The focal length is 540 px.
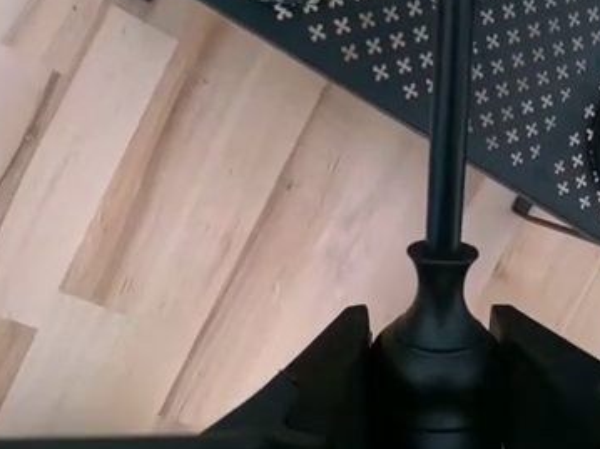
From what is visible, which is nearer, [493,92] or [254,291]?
[493,92]

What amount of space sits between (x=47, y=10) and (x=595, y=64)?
1.009 ft

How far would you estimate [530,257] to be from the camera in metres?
0.418

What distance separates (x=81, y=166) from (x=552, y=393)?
13.45 inches

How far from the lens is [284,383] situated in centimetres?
7.2

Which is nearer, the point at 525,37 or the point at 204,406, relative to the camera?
the point at 525,37

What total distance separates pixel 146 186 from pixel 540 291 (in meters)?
0.313

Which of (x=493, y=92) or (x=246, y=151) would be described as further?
(x=246, y=151)

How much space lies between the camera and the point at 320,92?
371mm

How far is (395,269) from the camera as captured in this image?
15.85 inches

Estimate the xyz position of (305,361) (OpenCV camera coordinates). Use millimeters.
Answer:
(1, 20, 79)

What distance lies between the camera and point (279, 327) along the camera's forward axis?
39.9 centimetres

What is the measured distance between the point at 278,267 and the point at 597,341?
29.4 centimetres

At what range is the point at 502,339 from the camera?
88 mm

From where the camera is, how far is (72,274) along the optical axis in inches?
14.57

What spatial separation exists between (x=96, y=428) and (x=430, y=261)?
372 mm

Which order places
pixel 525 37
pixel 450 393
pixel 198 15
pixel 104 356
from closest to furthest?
pixel 450 393
pixel 525 37
pixel 198 15
pixel 104 356

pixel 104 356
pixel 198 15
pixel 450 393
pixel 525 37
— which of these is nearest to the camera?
pixel 450 393

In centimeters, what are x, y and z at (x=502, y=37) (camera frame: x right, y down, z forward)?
(9.5, -8.8, 24.5)

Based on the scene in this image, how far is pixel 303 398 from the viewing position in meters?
0.067

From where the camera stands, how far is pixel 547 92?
0.253 metres

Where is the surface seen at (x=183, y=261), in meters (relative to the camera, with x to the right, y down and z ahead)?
(-0.077, 0.025, 0.380)

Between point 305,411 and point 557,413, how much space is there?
0.033 metres
